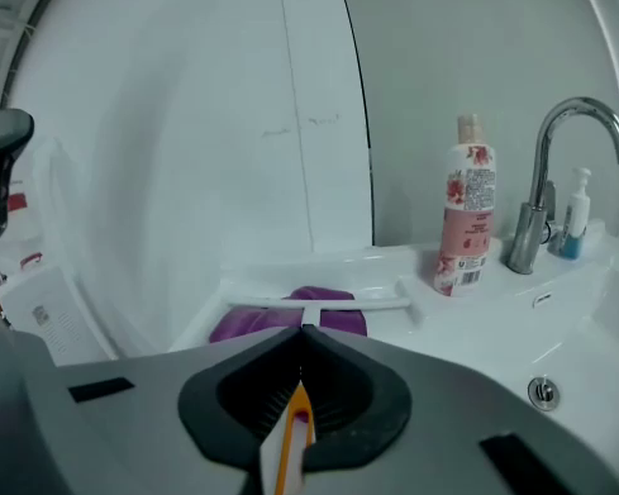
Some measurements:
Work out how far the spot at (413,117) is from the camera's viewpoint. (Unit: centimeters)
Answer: 32.9 cm
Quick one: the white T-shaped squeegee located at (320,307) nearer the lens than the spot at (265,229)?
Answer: yes
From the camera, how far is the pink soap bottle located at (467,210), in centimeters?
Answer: 16.9 cm
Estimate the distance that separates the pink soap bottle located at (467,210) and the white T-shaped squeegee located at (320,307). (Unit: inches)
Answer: 7.7 in
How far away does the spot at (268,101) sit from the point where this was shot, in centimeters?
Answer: 22.4 cm
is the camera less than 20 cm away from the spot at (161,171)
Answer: no
